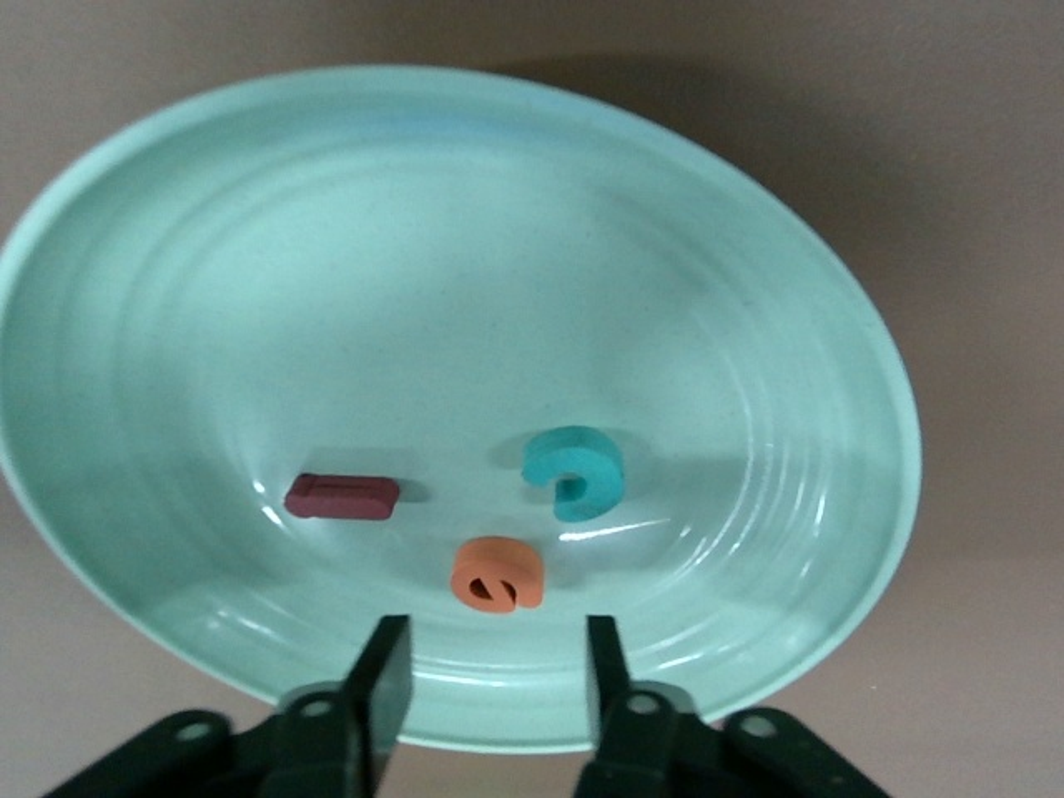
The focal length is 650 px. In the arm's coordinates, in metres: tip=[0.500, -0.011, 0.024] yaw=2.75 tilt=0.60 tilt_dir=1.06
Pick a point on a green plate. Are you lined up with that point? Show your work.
Green plate: at (359, 270)
Going straight down, the gripper lands at: (504, 592)
Error right in the image ≈ -0.026 m
Error up in the image ≈ 0.093 m
Image right, in the arm's axes = (cos(yaw), sin(yaw)) = (cos(2.75), sin(2.75)) = (-0.924, 0.382)
Image up, in the arm's axes = (-sin(yaw), cos(yaw)) = (-0.382, -0.924)
Move = error right * image right + error up * image up = -0.026 * (-0.924, 0.382) + 0.093 * (-0.382, -0.924) = (-0.012, -0.096) m
Goal = tip + move = (0.500, -0.011) + (-0.012, -0.096) = (0.488, -0.107) m
Distance to move = sqrt((-0.012)^2 + (-0.096)^2) = 0.097 m
Lined up (within 0.02 m)? 0.097 >= 0.02, so no
